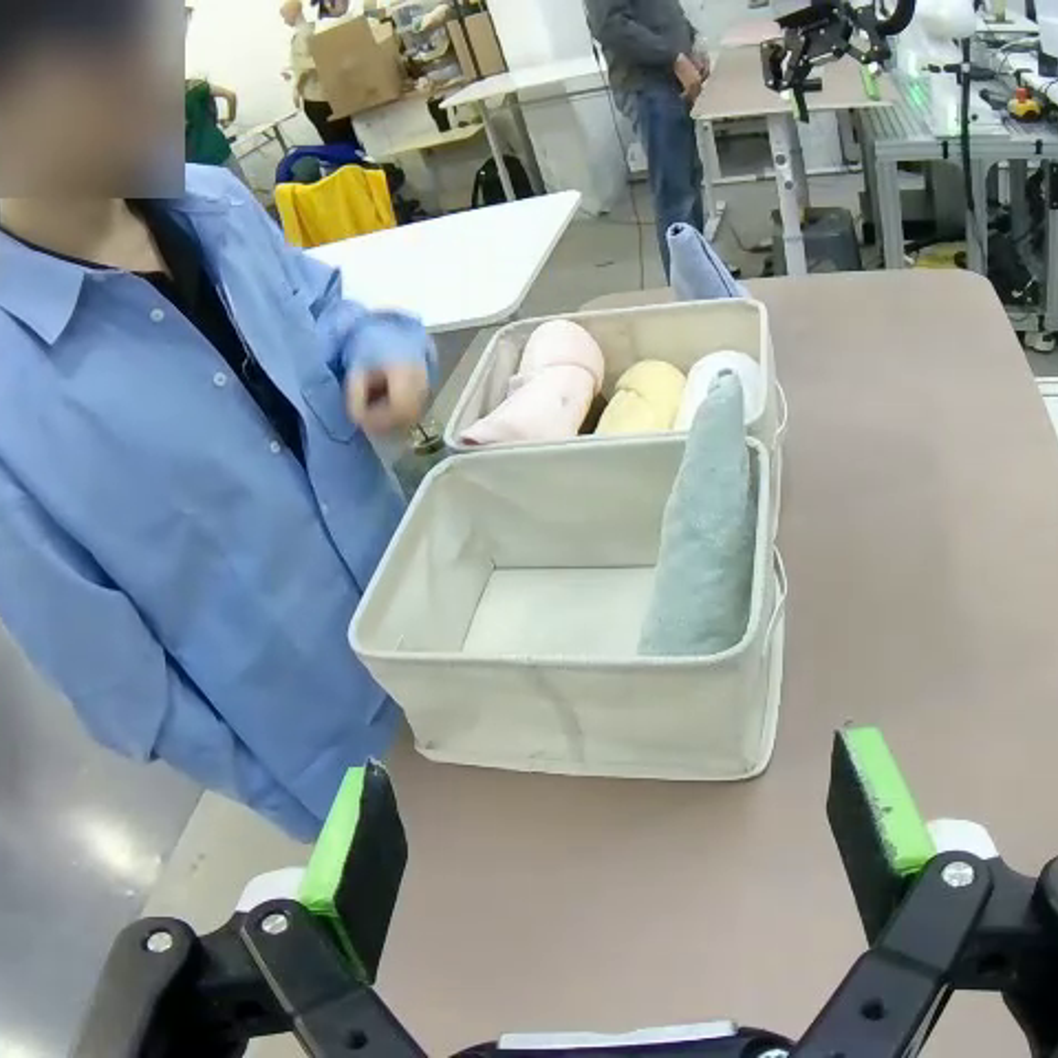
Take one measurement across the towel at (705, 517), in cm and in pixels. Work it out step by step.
Physical size ~ 6.2 cm
Edge pixels: (667, 510), (754, 527)
Size in the image = sqrt((754 - 667)**2 + (527 - 510)**2) = 89 px
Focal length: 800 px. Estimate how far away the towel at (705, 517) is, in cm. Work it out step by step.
Distance = focal length * physical size / size in the image = 800 * 6.2 / 89 = 55.7 cm
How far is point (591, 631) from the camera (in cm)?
67.0
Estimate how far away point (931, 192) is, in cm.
260.5
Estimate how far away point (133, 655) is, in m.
0.624
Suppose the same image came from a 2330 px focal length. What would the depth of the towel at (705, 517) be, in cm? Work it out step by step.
Distance = focal length * physical size / size in the image = 2330 * 6.2 / 89 = 162.3 cm
